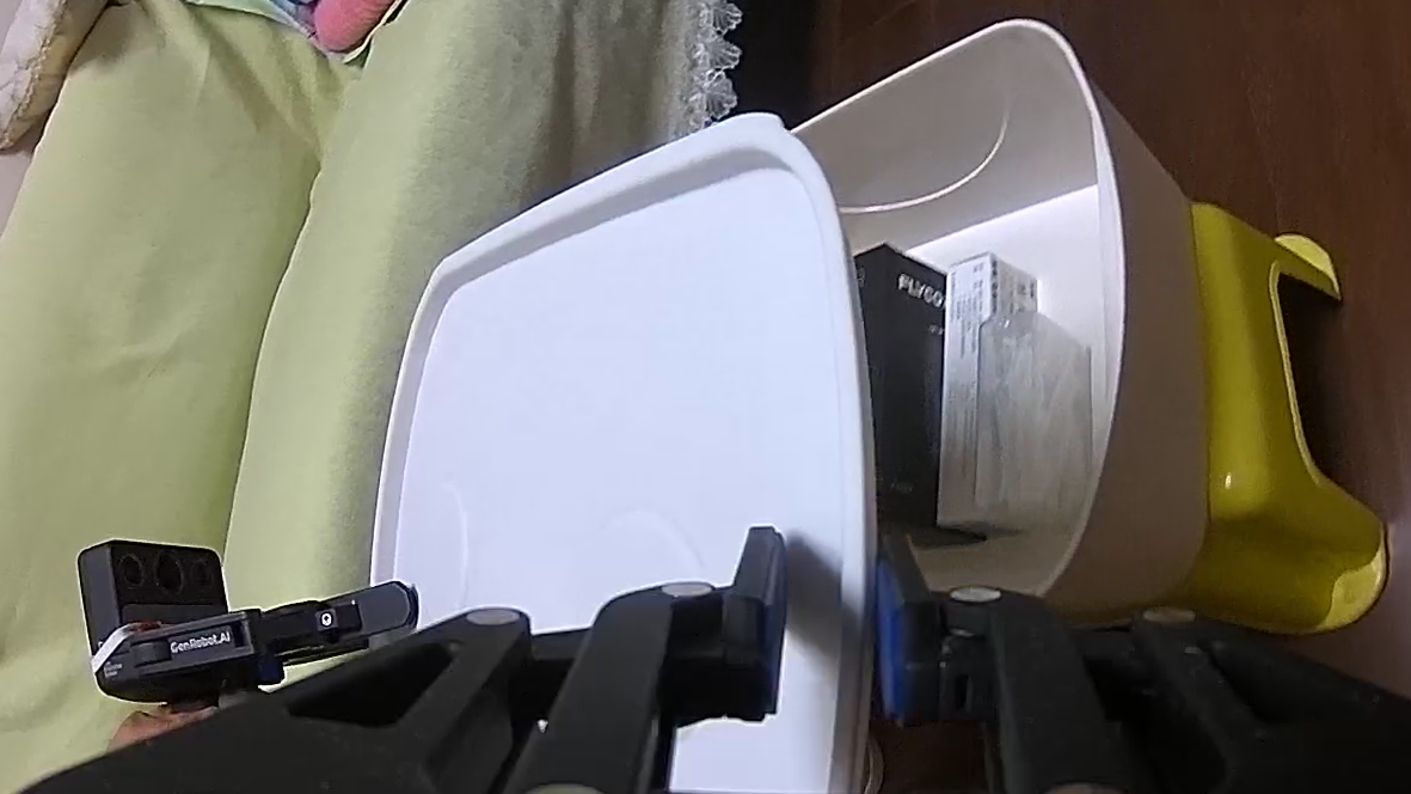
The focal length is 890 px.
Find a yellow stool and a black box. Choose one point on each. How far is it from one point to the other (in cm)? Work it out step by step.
Yellow stool: at (1288, 482), depth ~ 34.6 cm
Black box: at (906, 386), depth ~ 39.6 cm
Offset across the image ~ 17.0 cm
Depth offset = 39.6 - 34.6 = 5.0 cm
Total distance = sqrt(offset across the image**2 + depth offset**2) = sqrt(17.0**2 + 5.0**2) = 17.7 cm
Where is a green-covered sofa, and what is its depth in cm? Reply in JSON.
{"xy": [153, 243], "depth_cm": 91.4}
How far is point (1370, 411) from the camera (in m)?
0.44
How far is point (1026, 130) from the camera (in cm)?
40.3
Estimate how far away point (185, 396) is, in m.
0.91
